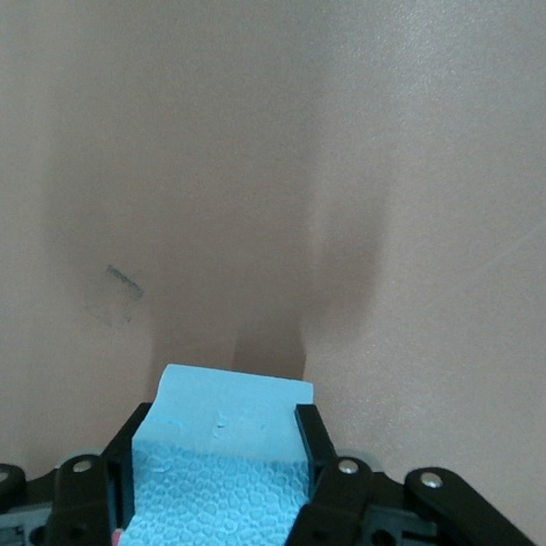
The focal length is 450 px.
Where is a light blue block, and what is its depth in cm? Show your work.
Position in the image: (219, 454)
Opposite edges: (132, 453), (307, 472)
Apparent size = √((307 − 132)² + (472 − 453)²) = 176 px
Real size ≈ 4.9 cm
Depth = focal length × real size ÷ apparent size = 450 × 4.9 ÷ 176 = 12.5 cm
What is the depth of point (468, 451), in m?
0.193
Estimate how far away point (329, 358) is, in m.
0.195
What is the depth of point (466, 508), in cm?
9.7
